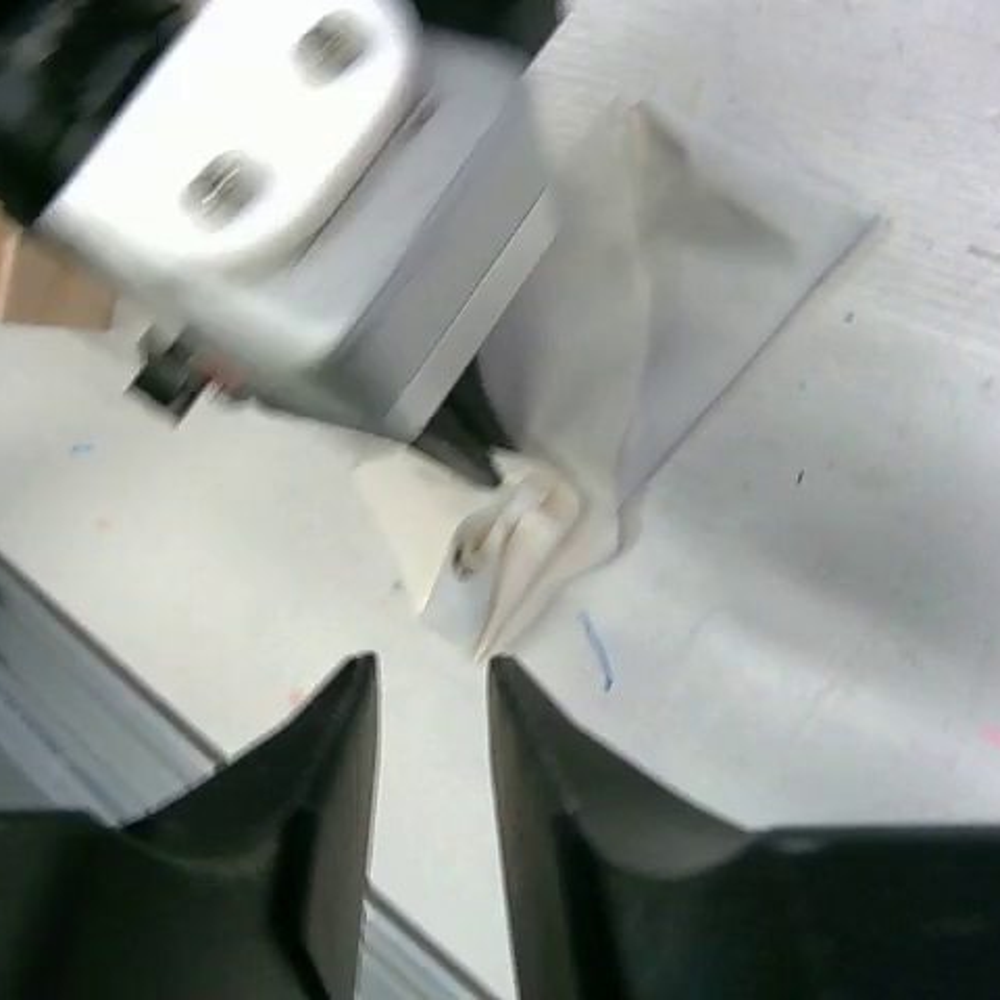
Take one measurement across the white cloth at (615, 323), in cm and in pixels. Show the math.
True span ≈ 16.8 cm
Endpoints: (408, 590), (749, 153)
Span in the image = √((749 - 408)² + (590 - 153)²) = 554 px
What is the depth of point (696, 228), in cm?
21.8
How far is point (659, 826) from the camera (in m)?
0.073
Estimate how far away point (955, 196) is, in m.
0.187
